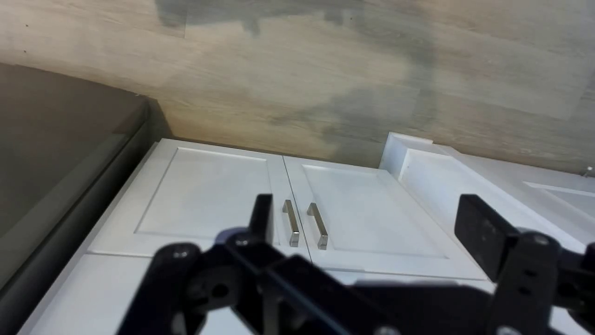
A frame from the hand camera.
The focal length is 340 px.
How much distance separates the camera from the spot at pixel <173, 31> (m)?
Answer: 1.057 m
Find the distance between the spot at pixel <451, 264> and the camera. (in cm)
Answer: 74.4 cm
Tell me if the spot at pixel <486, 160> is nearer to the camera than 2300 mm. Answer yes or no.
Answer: Yes
